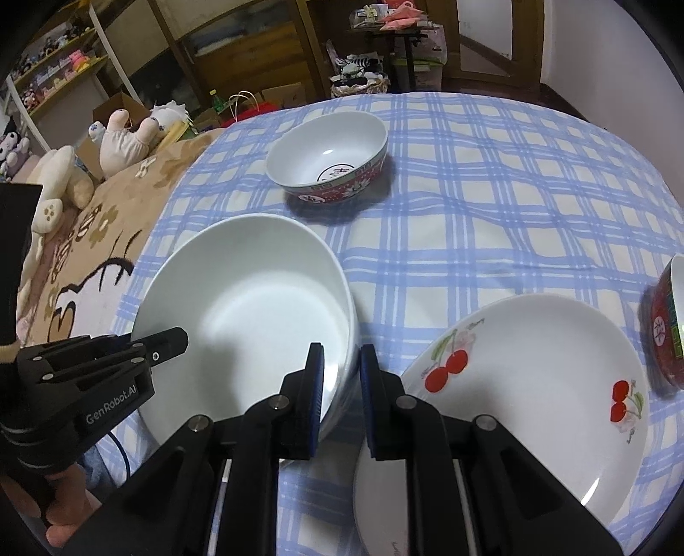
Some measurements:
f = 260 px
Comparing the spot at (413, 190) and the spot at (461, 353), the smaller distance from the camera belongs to the spot at (461, 353).
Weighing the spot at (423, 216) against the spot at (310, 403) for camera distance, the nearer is the spot at (310, 403).
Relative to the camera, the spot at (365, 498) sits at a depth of 9.4 cm.
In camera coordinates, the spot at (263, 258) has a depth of 17.5 cm.
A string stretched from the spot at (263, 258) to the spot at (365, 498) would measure 15.9 cm.
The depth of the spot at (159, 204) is 33.2 cm.
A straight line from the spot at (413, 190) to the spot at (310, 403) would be 18.9 cm long.
